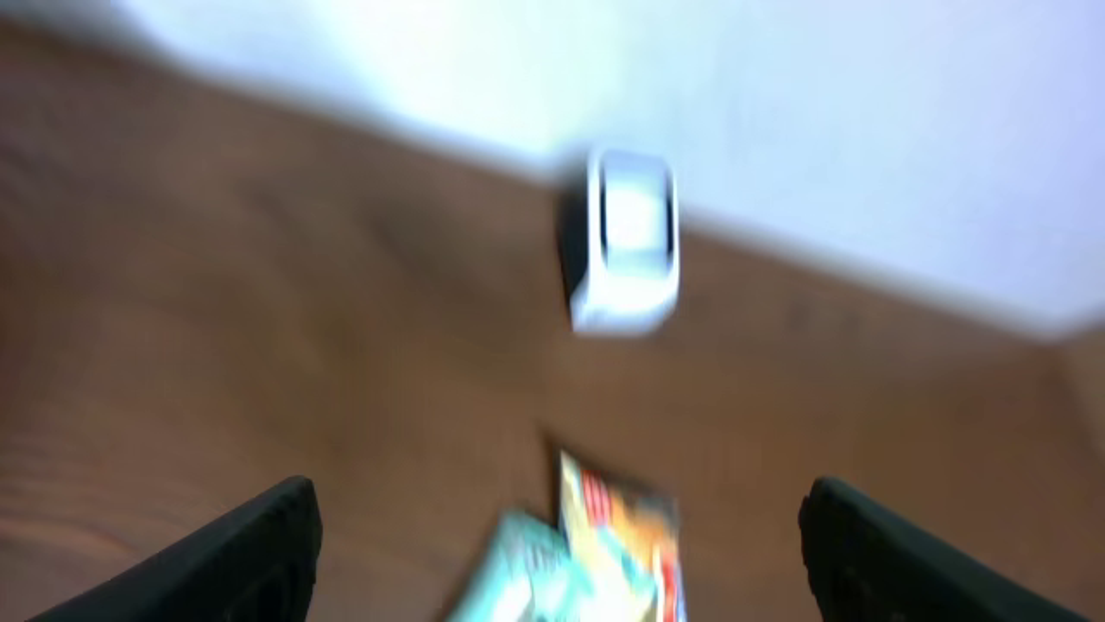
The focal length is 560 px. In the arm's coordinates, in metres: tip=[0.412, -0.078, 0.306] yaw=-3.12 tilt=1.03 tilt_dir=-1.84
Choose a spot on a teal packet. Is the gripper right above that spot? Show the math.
Teal packet: pixel (530, 586)
Where the gripper would land: (333, 589)
Gap right in the image ≈ 0.116 m
Gap up in the image ≈ 0.003 m
Image right, in the arm's axes = (cos(yaw), sin(yaw)) = (cos(-3.12), sin(-3.12)) = (-1.000, -0.022)
Image up, in the arm's axes = (-sin(yaw), cos(yaw)) = (0.022, -1.000)
Move = gap right · image right + gap up · image up = 0.116 · (-1.000, -0.022) + 0.003 · (0.022, -1.000) = (-0.116, -0.006) m
Goal = tip + move = (0.412, -0.078) + (-0.116, -0.006) = (0.296, -0.084) m
Distance to move = √((-0.116)² + (-0.006)²) = 0.116 m
Lined up (within 0.02 m)? 0.116 ≥ 0.02, so no
